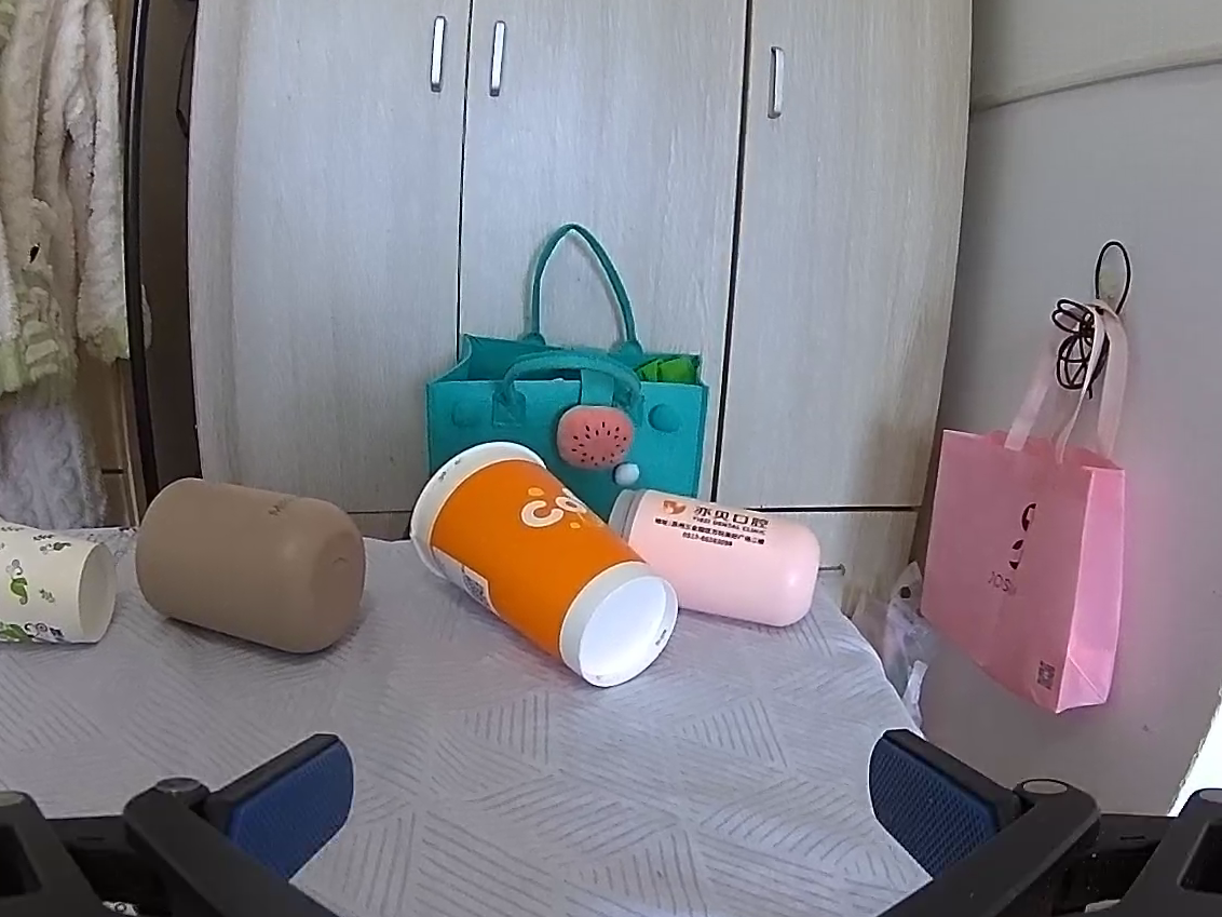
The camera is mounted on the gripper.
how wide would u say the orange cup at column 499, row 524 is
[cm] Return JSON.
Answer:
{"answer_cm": 6.8}
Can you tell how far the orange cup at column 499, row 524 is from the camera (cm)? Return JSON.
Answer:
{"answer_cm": 39.9}
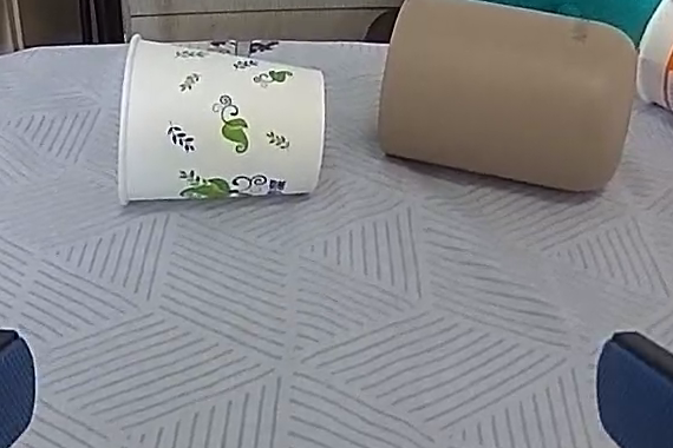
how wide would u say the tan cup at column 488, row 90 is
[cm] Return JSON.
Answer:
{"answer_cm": 7.3}
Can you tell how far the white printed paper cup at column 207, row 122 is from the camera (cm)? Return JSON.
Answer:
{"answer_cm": 34.4}
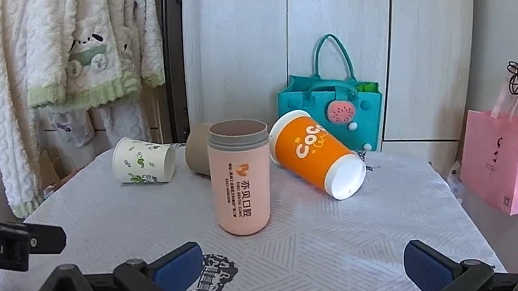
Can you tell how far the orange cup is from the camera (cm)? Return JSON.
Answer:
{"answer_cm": 42.3}
